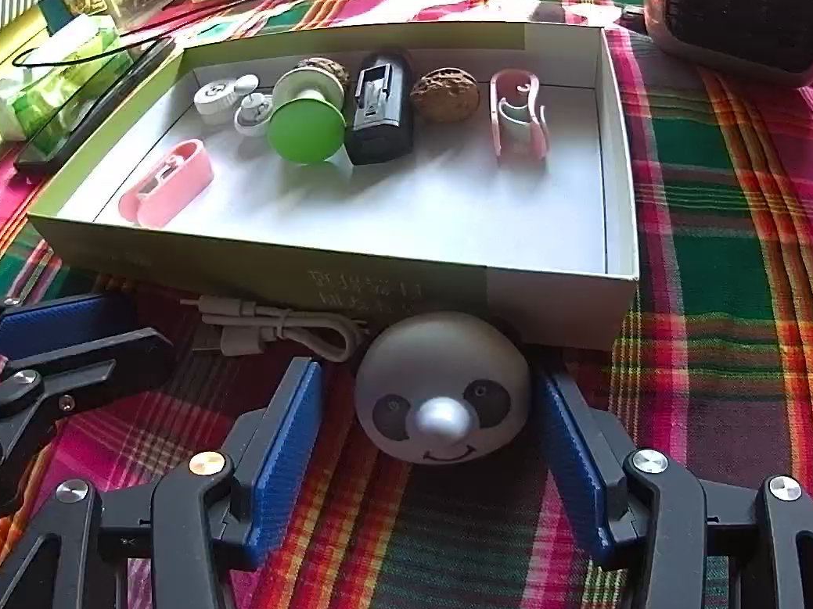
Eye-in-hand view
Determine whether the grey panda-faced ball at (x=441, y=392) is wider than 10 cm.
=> No
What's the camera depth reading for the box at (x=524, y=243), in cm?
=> 16.4
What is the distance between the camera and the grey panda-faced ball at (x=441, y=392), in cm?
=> 11.1
